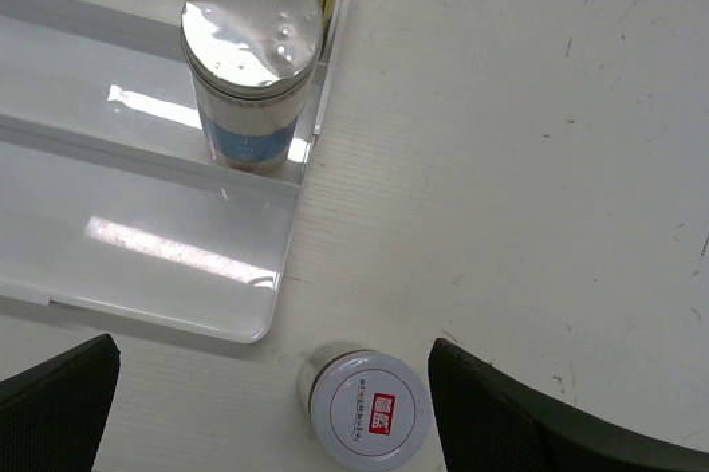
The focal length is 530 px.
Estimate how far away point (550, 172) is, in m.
0.376
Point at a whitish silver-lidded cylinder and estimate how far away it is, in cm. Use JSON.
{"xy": [253, 22], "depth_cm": 20.6}
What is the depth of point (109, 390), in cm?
14.6
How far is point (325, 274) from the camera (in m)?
0.363
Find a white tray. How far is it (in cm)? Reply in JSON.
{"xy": [42, 170], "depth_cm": 34.6}
